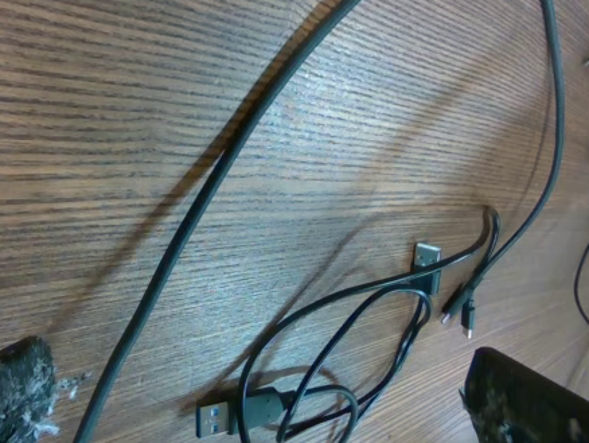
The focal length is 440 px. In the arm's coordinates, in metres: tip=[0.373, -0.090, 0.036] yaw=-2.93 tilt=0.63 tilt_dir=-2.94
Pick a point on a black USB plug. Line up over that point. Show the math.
Black USB plug: at (225, 415)
Where the gripper would land: (165, 261)
Offset right in the picture ≈ 0.020 m
Offset up in the picture ≈ -0.087 m
Picture right, in the arm's axes = (cos(yaw), sin(yaw)) = (cos(-2.93), sin(-2.93)) = (-0.978, -0.210)
Picture up, in the arm's axes = (-sin(yaw), cos(yaw)) = (0.210, -0.978)
Move = offset right × picture right + offset up × picture up = 0.020 × (-0.978, -0.210) + (-0.087) × (0.210, -0.978) = (-0.038, 0.081) m
Target = tip + move = (0.373, -0.090) + (-0.038, 0.081) = (0.335, -0.009) m
Length of the move = √((-0.038)² + 0.081²) = 0.089 m
Lined up before moving (within 0.02 m)? 0.089 ≥ 0.02, so no
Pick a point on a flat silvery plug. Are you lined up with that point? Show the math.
Flat silvery plug: at (425, 252)
Where the gripper would land: (165, 261)
Offset right in the picture ≈ 0.146 m
Offset up in the picture ≈ -0.052 m (measured in the arm's xy plane; from this camera angle, the point appears above the landing spot)
Picture right, in the arm's axes = (cos(yaw), sin(yaw)) = (cos(-2.93), sin(-2.93)) = (-0.978, -0.210)
Picture up, in the arm's axes = (-sin(yaw), cos(yaw)) = (0.210, -0.978)
Move = offset right × picture right + offset up × picture up = 0.146 × (-0.978, -0.210) + (-0.052) × (0.210, -0.978) = (-0.154, 0.020) m
Target = tip + move = (0.373, -0.090) + (-0.154, 0.020) = (0.219, -0.070) m
Length of the move = √((-0.154)² + 0.020²) = 0.155 m
Lined up (within 0.02 m)? 0.155 ≥ 0.02, so no
